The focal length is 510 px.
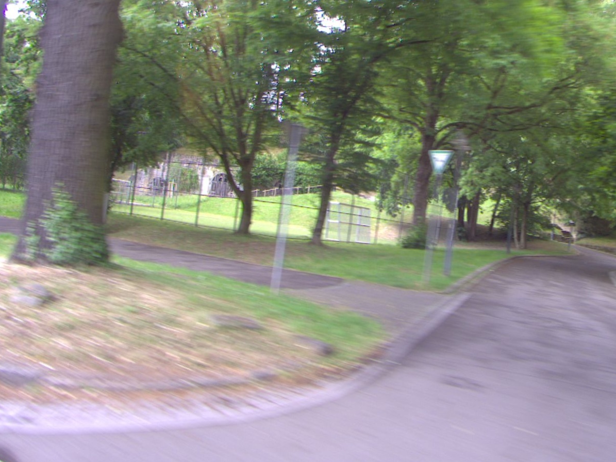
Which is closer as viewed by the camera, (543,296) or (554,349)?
(554,349)

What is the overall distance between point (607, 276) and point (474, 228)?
2231 centimetres

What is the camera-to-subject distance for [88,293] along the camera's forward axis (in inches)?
236

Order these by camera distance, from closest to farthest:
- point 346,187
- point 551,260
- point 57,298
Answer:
point 57,298 < point 346,187 < point 551,260

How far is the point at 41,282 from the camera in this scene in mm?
6163

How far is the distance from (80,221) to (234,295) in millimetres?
2091

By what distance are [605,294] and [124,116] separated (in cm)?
1946

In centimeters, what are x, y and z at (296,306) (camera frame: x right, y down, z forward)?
(-15, 112, 791)

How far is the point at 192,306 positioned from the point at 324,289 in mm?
4391

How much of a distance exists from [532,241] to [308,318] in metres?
38.0

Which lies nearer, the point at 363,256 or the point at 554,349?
the point at 554,349

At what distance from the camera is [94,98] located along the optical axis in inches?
262

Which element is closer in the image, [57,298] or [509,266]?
[57,298]

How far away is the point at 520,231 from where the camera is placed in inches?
1612

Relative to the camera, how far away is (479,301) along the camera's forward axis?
33.6 ft

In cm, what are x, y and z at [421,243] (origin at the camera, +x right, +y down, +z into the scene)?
(526, 57, 2307)

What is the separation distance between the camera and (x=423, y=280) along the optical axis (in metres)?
11.7

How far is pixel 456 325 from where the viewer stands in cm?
785

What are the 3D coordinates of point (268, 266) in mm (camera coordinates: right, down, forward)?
(-971, 884, 13435)

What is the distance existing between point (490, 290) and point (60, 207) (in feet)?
31.1

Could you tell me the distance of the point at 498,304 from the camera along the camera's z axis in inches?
400

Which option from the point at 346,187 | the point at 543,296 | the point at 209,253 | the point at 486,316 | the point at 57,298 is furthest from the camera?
the point at 346,187

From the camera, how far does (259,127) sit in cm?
1995
